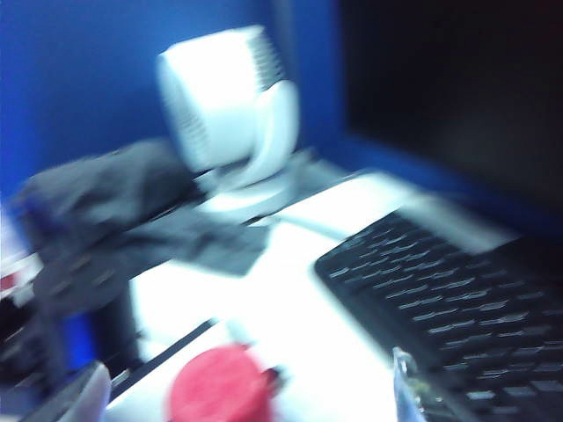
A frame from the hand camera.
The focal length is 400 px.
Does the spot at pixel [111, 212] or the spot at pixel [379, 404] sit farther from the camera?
spot at pixel [111, 212]
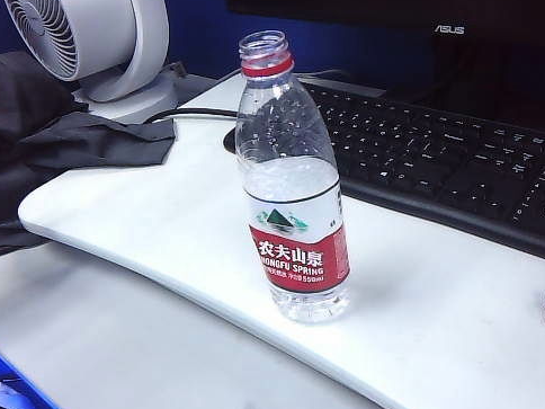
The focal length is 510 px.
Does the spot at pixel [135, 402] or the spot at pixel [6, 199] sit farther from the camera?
spot at pixel [6, 199]
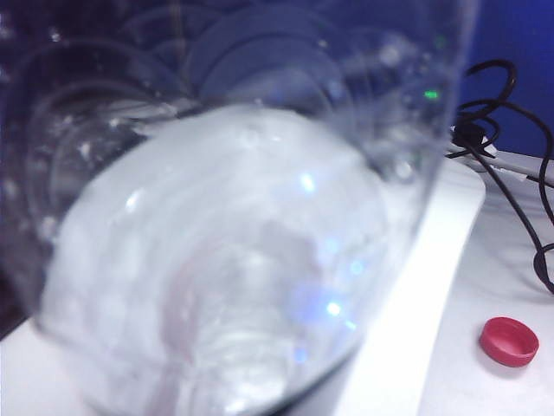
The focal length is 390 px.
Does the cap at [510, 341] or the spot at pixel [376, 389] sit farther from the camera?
cap at [510, 341]
